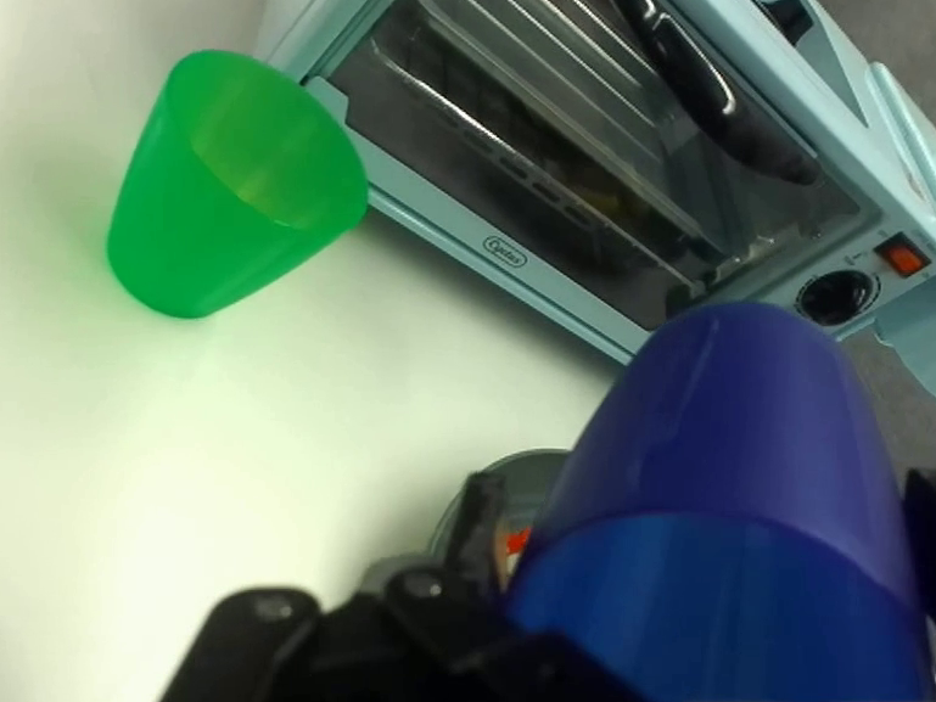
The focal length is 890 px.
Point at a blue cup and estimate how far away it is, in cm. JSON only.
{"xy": [726, 501], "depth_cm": 13.1}
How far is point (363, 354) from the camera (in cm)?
41.3
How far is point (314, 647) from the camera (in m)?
0.11
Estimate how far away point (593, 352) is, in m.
0.57
